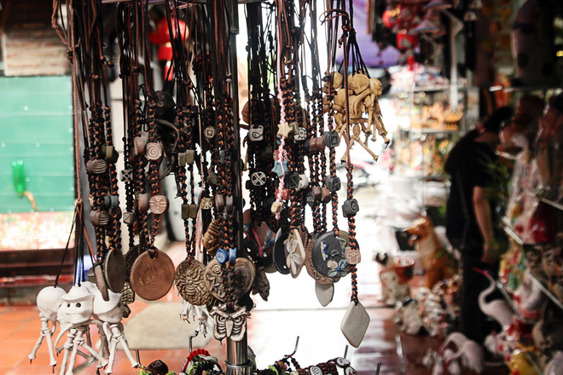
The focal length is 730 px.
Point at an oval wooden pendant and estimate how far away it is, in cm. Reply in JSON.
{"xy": [153, 275], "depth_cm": 64.5}
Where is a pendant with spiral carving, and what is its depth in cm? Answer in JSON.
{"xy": [236, 278], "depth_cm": 63.6}
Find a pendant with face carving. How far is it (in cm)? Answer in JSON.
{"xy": [331, 254], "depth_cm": 63.9}
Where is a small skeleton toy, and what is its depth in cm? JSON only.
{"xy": [358, 109], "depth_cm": 63.9}
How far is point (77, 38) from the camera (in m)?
0.64
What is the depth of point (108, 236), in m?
0.64
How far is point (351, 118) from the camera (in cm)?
64.0
